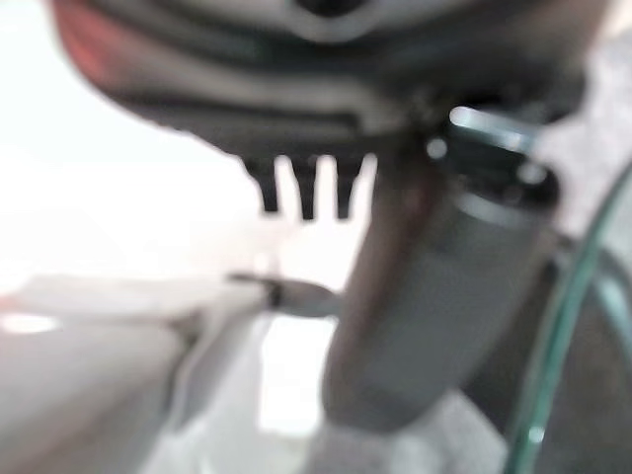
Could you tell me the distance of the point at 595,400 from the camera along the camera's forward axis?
0.127 m

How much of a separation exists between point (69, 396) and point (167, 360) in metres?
0.053

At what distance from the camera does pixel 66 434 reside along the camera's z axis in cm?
10.4

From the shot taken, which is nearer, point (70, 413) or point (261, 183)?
point (70, 413)

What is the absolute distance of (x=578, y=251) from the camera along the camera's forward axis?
144mm

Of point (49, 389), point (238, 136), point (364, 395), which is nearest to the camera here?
point (238, 136)

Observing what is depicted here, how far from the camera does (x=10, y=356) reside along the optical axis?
0.362ft

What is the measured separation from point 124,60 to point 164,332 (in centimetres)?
16.8

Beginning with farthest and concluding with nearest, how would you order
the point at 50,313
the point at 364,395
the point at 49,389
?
the point at 50,313 > the point at 49,389 > the point at 364,395

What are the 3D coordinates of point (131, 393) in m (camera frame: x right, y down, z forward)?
(-0.091, 0.066, 0.137)

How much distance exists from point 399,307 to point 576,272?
128mm

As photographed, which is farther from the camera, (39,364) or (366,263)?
(39,364)

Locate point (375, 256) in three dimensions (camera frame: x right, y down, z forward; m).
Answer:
(0.010, 0.002, 0.066)

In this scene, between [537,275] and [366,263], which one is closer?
[366,263]

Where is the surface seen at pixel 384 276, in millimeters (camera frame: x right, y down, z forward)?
(11, 6, 62)

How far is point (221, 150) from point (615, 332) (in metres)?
0.177

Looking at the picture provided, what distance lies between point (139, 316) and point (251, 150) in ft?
0.519

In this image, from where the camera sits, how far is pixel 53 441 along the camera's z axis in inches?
3.89

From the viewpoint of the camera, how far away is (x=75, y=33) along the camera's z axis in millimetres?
39

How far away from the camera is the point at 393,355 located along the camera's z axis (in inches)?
2.73

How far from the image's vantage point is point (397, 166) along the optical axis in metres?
0.062

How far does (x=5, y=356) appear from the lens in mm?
110

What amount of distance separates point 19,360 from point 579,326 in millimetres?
232
